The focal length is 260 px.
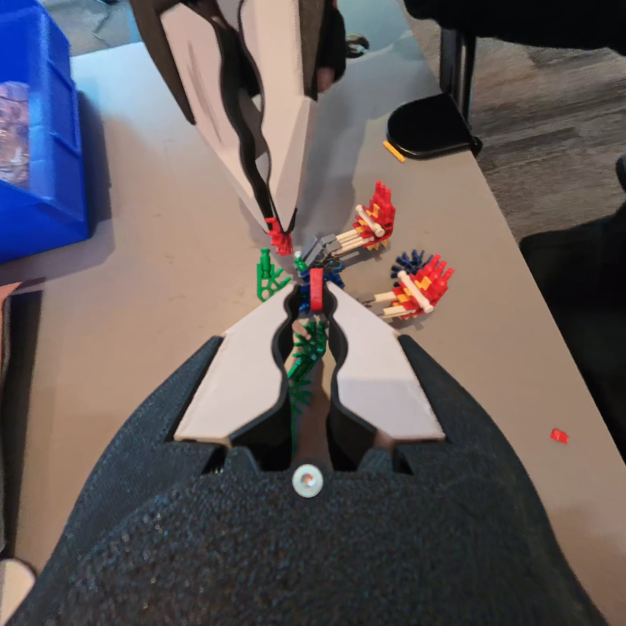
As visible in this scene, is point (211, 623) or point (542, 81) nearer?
point (211, 623)

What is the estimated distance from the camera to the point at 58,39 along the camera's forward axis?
0.755ft

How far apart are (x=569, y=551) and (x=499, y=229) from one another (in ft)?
0.704

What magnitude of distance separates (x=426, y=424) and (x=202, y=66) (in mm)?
173

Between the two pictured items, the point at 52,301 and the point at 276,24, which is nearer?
the point at 276,24

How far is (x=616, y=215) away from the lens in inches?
9.94

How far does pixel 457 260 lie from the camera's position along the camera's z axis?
0.205m

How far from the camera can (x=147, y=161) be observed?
243 mm

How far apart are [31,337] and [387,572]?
11.24 inches

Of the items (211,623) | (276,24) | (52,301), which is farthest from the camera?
(52,301)

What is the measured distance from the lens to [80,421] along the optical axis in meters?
0.188

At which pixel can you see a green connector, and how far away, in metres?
[267, 277], 0.165 metres

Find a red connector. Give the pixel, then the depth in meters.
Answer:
[315, 289], 0.139 meters

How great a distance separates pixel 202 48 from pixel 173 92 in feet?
0.080

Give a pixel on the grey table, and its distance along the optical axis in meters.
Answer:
(169, 237), 0.222 meters

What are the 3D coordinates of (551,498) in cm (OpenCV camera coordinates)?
(14.7, 11.5, 16.2)

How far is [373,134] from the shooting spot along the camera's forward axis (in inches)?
9.38

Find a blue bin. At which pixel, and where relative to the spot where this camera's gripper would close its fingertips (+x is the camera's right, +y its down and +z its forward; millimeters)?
(37, 135), offset (-198, -111, 36)

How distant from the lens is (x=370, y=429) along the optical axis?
0.065m

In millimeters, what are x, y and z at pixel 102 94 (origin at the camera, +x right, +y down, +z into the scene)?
(-213, -221, 266)

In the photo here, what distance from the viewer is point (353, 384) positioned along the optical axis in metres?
0.076
